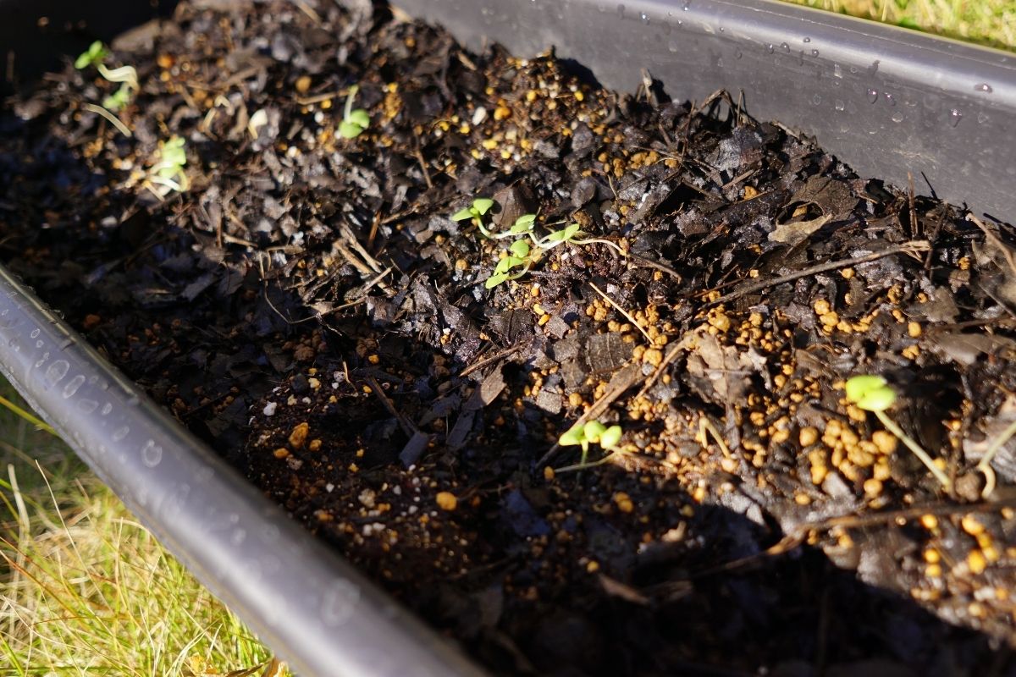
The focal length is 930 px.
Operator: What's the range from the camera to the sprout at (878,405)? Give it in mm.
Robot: approximately 238 millimeters
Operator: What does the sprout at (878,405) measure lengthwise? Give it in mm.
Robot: approximately 38 millimeters
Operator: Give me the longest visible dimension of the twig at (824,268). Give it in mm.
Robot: approximately 69 millimeters
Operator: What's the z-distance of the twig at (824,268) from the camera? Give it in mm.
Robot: approximately 283 millimeters
